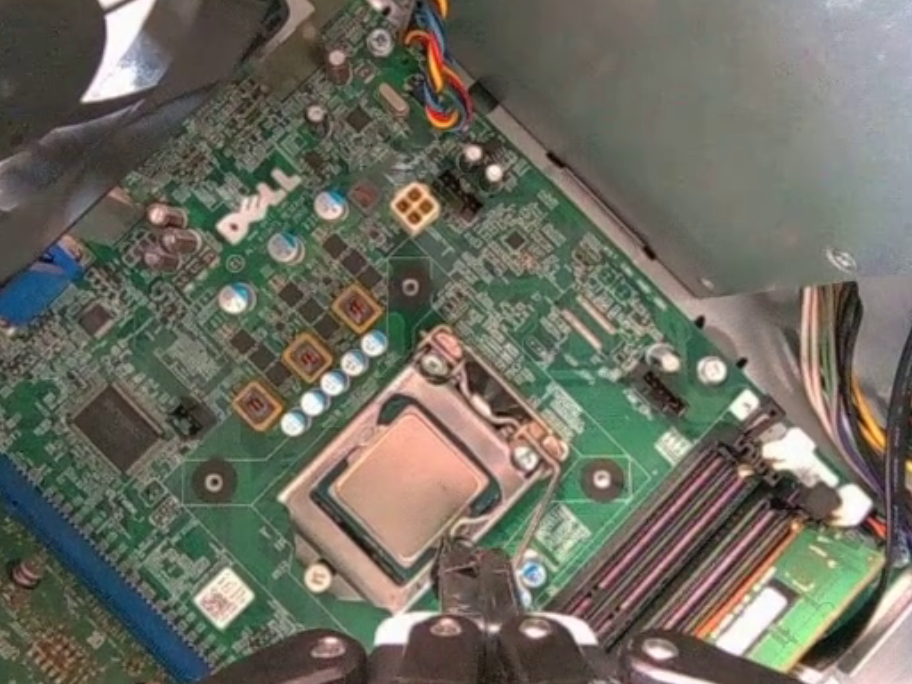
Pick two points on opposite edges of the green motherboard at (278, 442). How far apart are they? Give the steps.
True size ≈ 16.2 cm
Edge pixels: (129, 582), (554, 186)
Apparent size = √((554 − 129)² + (582 − 186)²) = 581 px
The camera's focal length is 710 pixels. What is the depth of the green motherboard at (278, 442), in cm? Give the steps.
Distance = focal length × true size / apparent size = 710 × 16.2 / 581 = 19.8 cm
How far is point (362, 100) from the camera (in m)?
0.203
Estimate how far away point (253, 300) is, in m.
0.196
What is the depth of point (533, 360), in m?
0.200
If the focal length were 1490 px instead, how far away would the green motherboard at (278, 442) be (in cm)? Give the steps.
Distance = focal length × true size / apparent size = 1490 × 16.2 / 581 = 41.5 cm
